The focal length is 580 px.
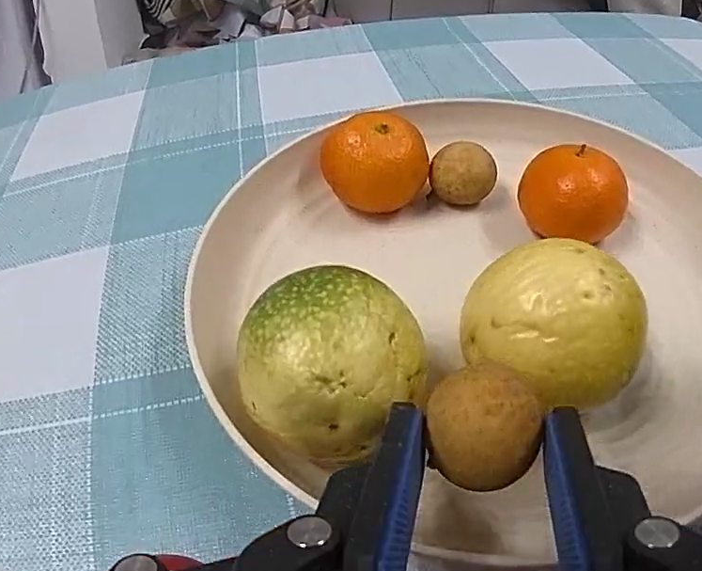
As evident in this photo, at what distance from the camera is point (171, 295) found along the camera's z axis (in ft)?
0.684

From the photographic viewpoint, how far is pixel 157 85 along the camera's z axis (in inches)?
13.32

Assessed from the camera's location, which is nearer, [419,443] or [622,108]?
[419,443]

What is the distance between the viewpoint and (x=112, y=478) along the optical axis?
0.157 metres

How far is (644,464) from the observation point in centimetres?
14.1

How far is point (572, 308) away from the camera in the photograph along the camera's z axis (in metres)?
0.127

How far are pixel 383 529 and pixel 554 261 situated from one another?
0.269 feet

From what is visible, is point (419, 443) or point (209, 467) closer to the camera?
point (419, 443)

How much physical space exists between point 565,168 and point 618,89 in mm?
161

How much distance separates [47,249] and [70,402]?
8.7 cm

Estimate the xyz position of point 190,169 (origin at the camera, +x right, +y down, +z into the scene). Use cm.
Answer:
(-7.8, -5.3, 26.5)

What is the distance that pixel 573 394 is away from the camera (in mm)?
130

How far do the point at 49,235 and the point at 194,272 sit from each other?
11.5cm

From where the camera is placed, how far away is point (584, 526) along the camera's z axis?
0.077m

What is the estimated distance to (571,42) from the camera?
356 millimetres

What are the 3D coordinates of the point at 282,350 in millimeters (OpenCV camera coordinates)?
(-15, 14, 126)

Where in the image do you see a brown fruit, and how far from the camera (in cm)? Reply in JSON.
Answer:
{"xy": [486, 426], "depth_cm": 11.0}

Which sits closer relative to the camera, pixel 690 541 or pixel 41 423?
pixel 690 541
